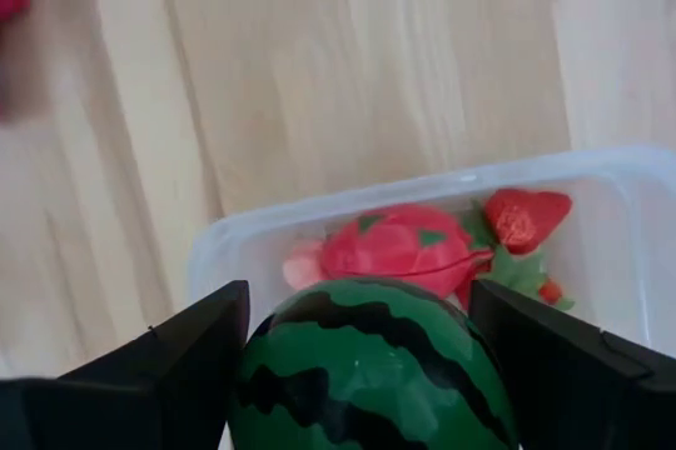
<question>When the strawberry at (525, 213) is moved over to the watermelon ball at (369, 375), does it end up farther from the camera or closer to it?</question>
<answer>closer</answer>
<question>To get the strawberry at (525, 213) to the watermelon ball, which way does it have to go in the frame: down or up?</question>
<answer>down</answer>
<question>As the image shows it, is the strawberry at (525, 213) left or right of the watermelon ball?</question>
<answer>right</answer>
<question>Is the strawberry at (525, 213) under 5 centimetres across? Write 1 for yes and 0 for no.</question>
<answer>1</answer>
